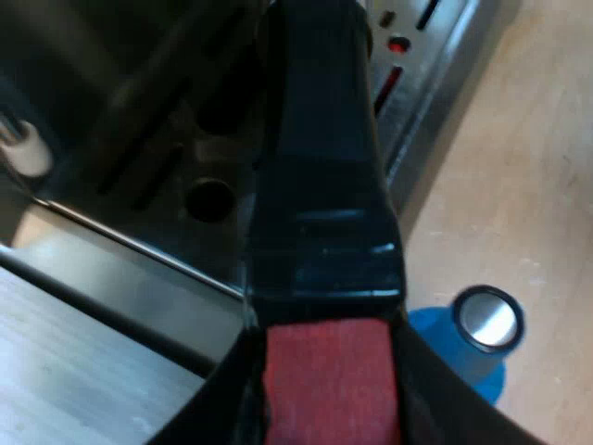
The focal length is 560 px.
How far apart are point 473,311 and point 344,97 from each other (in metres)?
0.107

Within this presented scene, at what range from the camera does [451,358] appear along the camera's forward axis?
0.200m

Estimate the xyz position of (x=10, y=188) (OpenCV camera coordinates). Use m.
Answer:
(-0.105, -0.017, 0.203)

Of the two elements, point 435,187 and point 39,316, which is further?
point 435,187

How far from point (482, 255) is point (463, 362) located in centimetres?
9.1

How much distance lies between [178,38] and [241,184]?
0.274 feet

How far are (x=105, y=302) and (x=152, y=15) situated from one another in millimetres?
123

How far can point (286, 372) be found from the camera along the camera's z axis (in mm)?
86

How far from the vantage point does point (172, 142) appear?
0.230m

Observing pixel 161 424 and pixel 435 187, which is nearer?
pixel 161 424

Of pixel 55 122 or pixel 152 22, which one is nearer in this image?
pixel 55 122

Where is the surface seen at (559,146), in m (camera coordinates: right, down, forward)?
(0.138, -0.049, 0.307)

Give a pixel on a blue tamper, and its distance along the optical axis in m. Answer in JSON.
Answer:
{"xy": [477, 338], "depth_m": 0.185}

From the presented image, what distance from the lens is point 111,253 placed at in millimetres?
208

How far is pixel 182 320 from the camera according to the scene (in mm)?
200

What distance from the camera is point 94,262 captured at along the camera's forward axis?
0.207 metres

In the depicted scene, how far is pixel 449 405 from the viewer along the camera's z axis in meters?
0.081

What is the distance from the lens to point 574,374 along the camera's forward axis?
249mm
